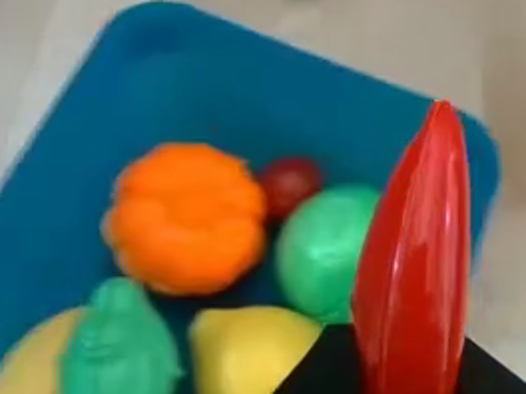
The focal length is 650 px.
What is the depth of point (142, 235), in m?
0.20
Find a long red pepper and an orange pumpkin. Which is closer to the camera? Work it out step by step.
Long red pepper: pixel (407, 315), depth ≈ 8.1 cm
Orange pumpkin: pixel (186, 215), depth ≈ 19.8 cm
Compare the depths: 8.1 < 19.8
Closer to the camera: long red pepper
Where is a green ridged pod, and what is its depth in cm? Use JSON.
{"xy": [114, 381], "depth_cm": 16.3}
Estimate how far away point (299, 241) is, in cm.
19.9
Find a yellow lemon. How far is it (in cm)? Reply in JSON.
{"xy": [248, 361], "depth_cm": 17.9}
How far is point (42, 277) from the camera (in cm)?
19.5
